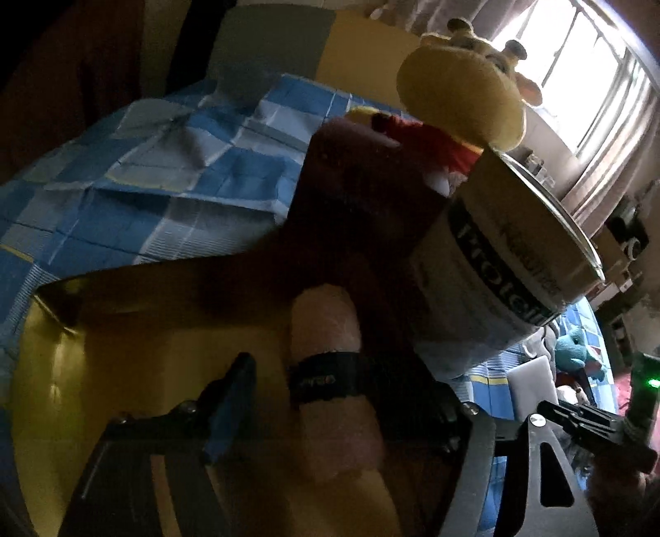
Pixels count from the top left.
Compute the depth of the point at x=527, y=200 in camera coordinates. 9.2cm
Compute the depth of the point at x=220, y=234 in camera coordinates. 22.6cm
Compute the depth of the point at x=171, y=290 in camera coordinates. 15.6cm
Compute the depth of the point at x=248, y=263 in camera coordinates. 16.2cm
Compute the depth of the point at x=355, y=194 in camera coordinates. 17.1cm
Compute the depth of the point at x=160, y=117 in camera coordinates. 35.2cm
